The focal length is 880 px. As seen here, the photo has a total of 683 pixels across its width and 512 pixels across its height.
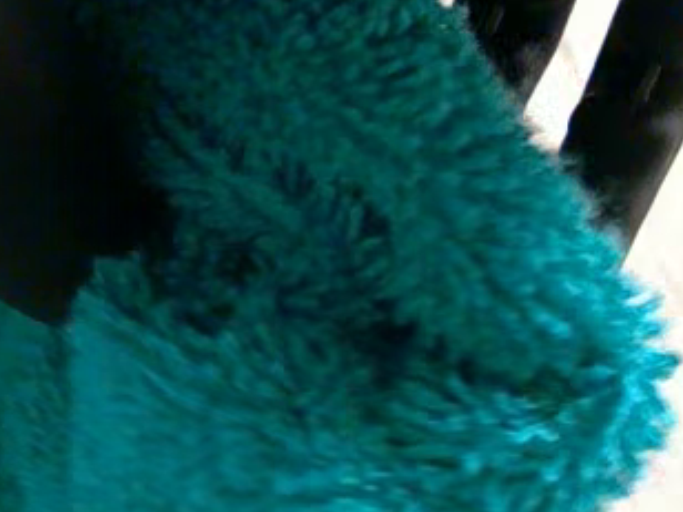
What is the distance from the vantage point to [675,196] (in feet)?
2.306

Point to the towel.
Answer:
[231,486]

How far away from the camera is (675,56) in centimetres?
41.1

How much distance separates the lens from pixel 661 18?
1.308 feet

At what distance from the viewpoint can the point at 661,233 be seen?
68.8 centimetres

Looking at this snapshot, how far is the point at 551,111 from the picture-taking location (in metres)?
0.664

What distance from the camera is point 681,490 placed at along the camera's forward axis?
0.640m
